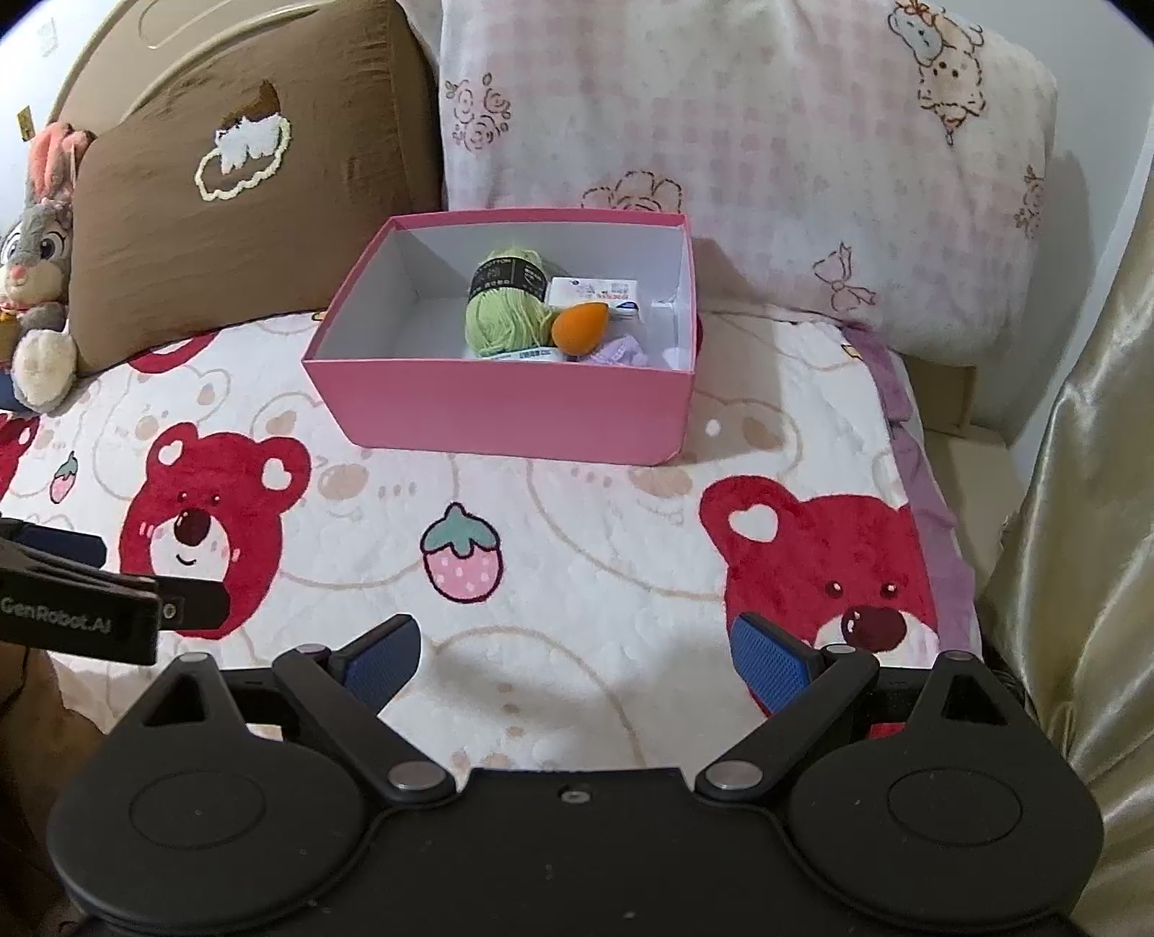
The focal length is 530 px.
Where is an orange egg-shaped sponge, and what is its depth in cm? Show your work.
Position in the image: (578, 326)
Edges: (551, 329), (605, 329)
Apparent size = 605 - 551 = 54 px
True size ≈ 4.5 cm
Distance = focal length * true size / apparent size = 530 * 4.5 / 54 = 44.2 cm
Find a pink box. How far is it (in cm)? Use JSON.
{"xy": [390, 365], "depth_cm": 35.0}
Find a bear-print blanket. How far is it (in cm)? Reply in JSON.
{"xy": [570, 597], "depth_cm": 36.6}
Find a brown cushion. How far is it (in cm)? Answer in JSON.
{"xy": [170, 261], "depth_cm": 47.2}
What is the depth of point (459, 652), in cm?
34.7
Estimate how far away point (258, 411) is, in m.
0.482
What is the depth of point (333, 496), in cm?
42.6
